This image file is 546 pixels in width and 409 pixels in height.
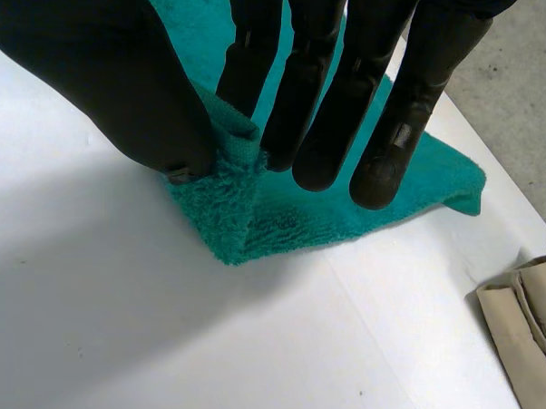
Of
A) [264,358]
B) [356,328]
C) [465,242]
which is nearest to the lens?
[264,358]

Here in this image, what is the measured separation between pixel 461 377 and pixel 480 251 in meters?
0.158

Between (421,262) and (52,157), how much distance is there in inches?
9.72

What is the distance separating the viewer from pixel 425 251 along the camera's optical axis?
0.285 m

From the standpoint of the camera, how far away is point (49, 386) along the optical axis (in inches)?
4.24

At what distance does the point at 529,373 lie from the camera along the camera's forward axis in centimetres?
24.5

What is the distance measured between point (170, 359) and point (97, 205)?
68 millimetres

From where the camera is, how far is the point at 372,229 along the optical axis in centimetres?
25.4

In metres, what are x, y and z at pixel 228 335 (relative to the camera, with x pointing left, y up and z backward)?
(0.019, -0.055, -0.151)

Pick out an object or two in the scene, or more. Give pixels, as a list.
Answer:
- towel (248,217)

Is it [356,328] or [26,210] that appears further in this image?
[356,328]

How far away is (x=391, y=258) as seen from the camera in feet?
0.823

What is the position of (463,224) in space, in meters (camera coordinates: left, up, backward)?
(-0.190, -0.020, -0.359)

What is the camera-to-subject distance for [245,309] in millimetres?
162

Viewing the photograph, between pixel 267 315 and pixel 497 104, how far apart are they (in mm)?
610

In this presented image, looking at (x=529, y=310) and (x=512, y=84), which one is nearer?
(x=529, y=310)

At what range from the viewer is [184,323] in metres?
0.142

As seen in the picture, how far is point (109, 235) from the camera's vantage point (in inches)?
5.59
